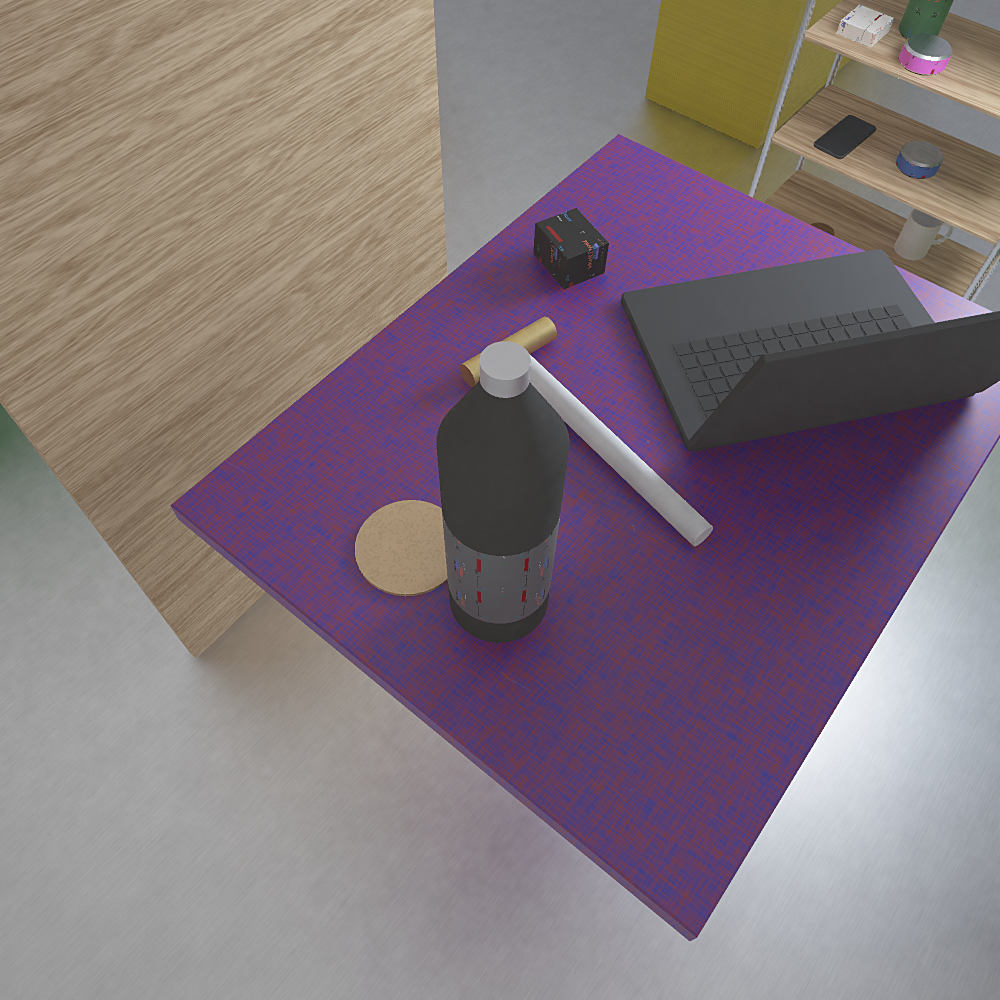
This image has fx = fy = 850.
Of the two, the coaster at (403, 548) and the box at (570, 248), the farther is the box.
The camera sees the bottle at (501, 497) at a depth of 540 mm.
Relative to the camera, the spot at (185, 781) sits at a depth of 1523 mm.
The estimated distance from the bottle at (501, 497) to the laptop at (807, 382) is 327 mm.
The z-distance from the camera to the laptop at (807, 382) is 717 mm.
The scene depth at the spot at (930, 879) is 1451 mm.
Between the spot at (195, 592) and the spot at (806, 310), the more distant from the lens is the spot at (195, 592).
From the look of it, the spot at (849, 416) is 856 mm from the camera.
